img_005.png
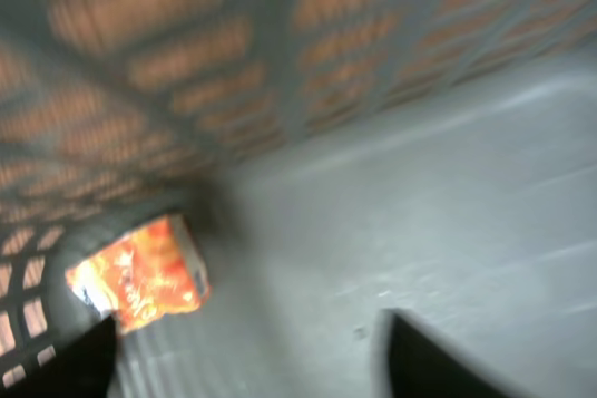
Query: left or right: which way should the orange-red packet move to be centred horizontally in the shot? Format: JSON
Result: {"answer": "right"}
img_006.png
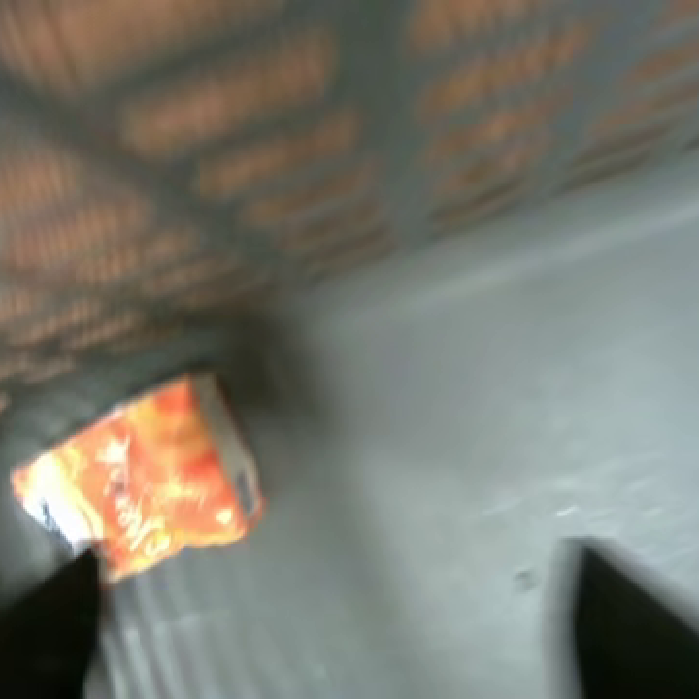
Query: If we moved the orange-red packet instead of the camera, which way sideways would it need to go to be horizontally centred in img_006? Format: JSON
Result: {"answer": "right"}
